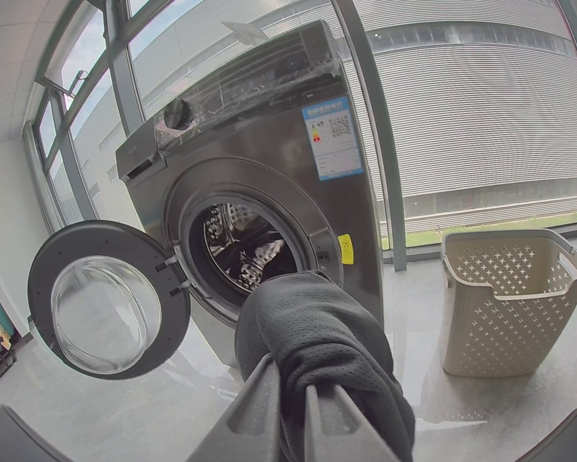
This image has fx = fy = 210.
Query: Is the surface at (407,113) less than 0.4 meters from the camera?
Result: no
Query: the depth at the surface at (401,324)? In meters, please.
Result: 0.681
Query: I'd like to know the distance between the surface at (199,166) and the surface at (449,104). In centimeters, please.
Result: 104.3
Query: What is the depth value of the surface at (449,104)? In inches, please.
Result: 28.1
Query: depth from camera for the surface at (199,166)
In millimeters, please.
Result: 383
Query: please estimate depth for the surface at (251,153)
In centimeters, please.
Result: 33.5
